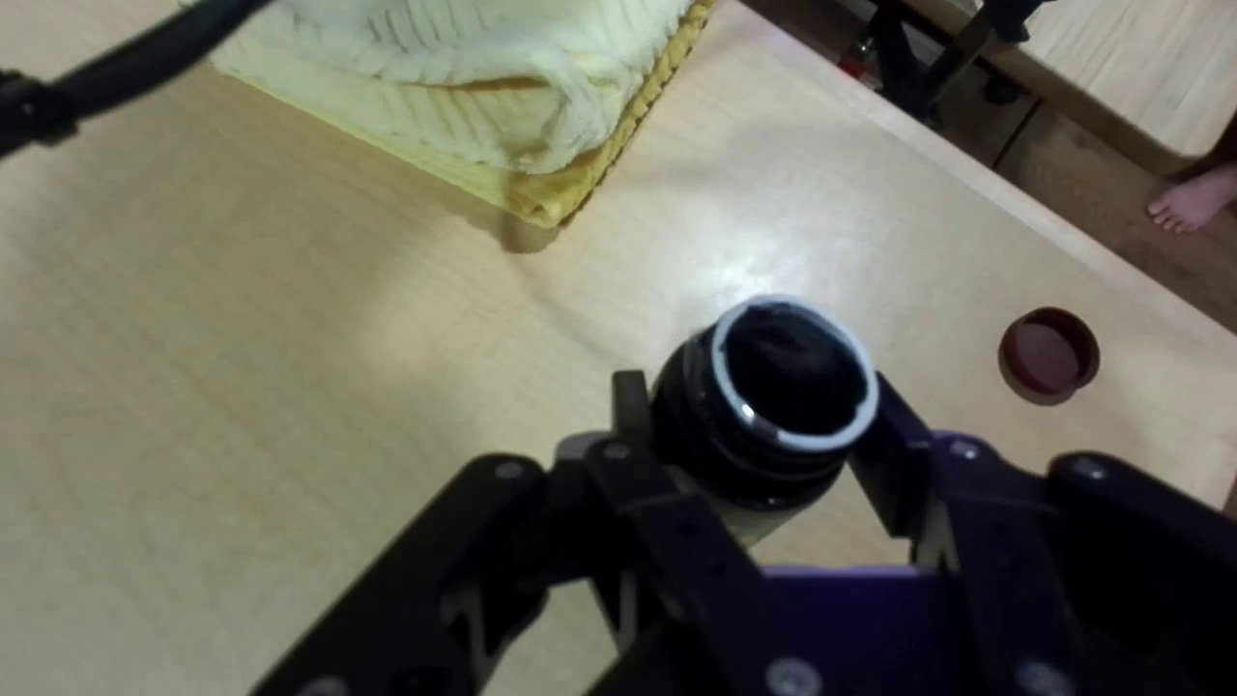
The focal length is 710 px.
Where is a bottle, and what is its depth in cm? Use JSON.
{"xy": [711, 449], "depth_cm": 14.4}
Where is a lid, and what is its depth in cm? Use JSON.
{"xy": [1049, 357], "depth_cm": 33.0}
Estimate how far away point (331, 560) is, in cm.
27.7
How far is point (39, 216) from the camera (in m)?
0.303
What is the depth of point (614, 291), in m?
0.322
